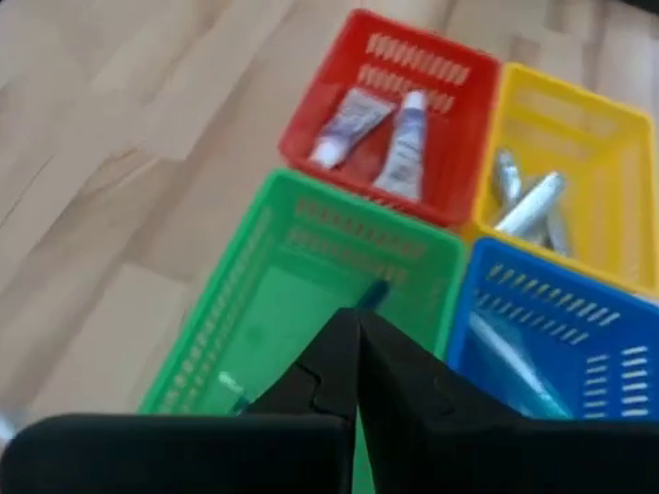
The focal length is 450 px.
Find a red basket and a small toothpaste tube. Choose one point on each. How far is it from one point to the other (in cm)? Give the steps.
Red basket: at (389, 59), depth ≈ 33.3 cm
Small toothpaste tube: at (361, 111), depth ≈ 32.7 cm
Offset across the image ≈ 4.7 cm
Depth offset = 33.3 - 32.7 = 0.6 cm
Total distance = √(offset across the image² + depth offset²) = √(4.7² + 0.6²) = 4.7 cm
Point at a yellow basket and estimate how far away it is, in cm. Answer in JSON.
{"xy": [569, 132], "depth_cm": 33.4}
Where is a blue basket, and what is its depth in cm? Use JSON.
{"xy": [593, 331], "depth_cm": 25.9}
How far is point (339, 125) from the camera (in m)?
0.307
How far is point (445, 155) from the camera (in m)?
0.326
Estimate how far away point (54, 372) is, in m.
0.227
